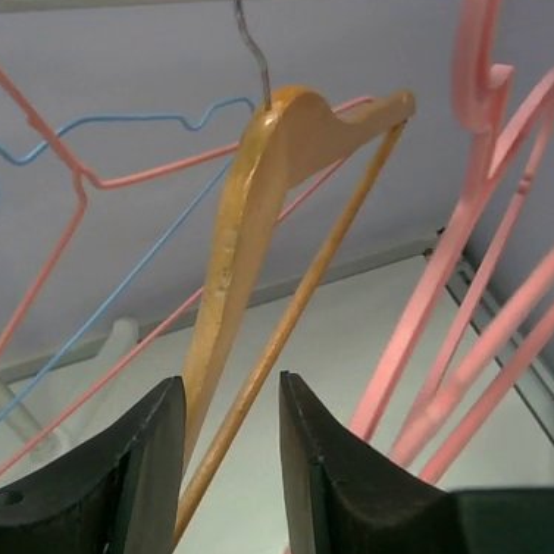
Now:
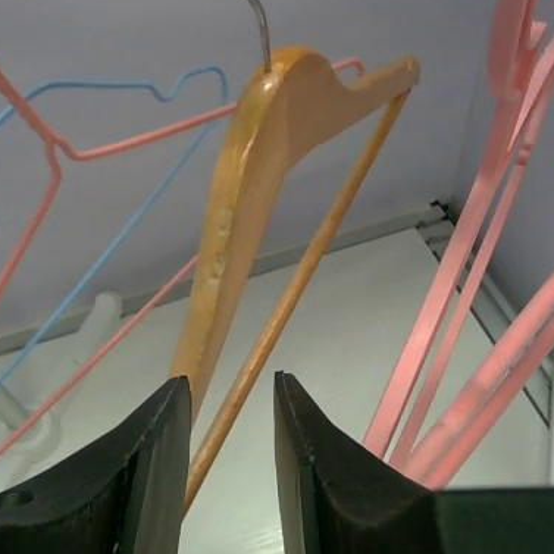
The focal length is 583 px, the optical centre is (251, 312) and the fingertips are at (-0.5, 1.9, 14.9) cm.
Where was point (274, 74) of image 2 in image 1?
[274, 111]
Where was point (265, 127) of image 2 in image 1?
[266, 156]
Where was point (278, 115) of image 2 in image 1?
[278, 146]
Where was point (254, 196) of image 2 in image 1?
[257, 218]
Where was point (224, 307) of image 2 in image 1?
[229, 318]
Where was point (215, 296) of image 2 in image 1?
[221, 307]
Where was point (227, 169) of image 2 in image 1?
[232, 194]
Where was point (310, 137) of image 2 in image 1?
[309, 165]
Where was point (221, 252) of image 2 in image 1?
[227, 267]
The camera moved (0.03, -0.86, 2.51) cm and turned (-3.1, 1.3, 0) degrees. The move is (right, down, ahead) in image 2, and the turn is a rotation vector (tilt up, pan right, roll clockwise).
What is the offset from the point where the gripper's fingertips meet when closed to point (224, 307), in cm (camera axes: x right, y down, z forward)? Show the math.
Same point in image 1: (229, 318)
Lens distortion: small
Corrected for the turn = (229, 318) rotated by (3.1, -1.3, 0) degrees = (216, 286)
Shift in y = 286 - 307 = -21 px
Pixels from centre = 286 - 312 = -26 px
Depth = (focal length × move down - pixels from centre × move ahead) / shift = (583 × (-0.86) - (-26) × 2.51) / (-21) = (-501.38 - (-65.26)) / (-21) = -436.12 / (-21) = 20.8 cm
Right of the camera = (x - centre x) × depth / focal length = (224 - 251) × 20.8 / 583 = -1.0 cm
Down from the camera = (y - centre y) × depth / focal length = (307 - 312) × 20.8 / 583 = -0.2 cm
Offset = (right, down, depth) - fingertips = (-1.0, -0.2, 20.8) - (-0.5, 1.9, 14.9) = (-0.5, -2.1, 5.9) cm
Is that point where the fingertips would close? no
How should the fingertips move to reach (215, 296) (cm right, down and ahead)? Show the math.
Same point in image 1: (221, 307)
Lens distortion: small
Corrected for the turn = (221, 307) rotated by (3.1, -1.3, 0) degrees = (208, 275)
Shift in y = 275 - 296 = -21 px
Pixels from centre = 275 - 312 = -37 px
Depth = (focal length × move down - pixels from centre × move ahead) / shift = (583 × (-0.86) - (-37) × 2.51) / (-21) = (-501.38 - (-92.87)) / (-21) = -408.51 / (-21) = 19.5 cm
Right of the camera = (x - centre x) × depth / focal length = (215 - 251) × 19.5 / 583 = -1.2 cm
Down from the camera = (y - centre y) × depth / focal length = (296 - 312) × 19.5 / 583 = -0.5 cm
Offset = (right, down, depth) - fingertips = (-1.2, -0.5, 19.5) - (-0.5, 1.9, 14.9) = (-0.7, -2.4, 4.6) cm
Is that point where the fingertips would close? no
